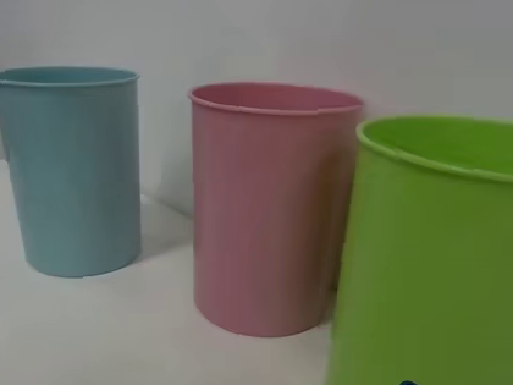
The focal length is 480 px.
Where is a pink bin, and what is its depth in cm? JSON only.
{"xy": [270, 224], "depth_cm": 42.2}
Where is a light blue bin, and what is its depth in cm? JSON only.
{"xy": [71, 171], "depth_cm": 51.4}
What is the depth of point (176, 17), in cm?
63.4
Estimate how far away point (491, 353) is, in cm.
28.8
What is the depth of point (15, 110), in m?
0.486
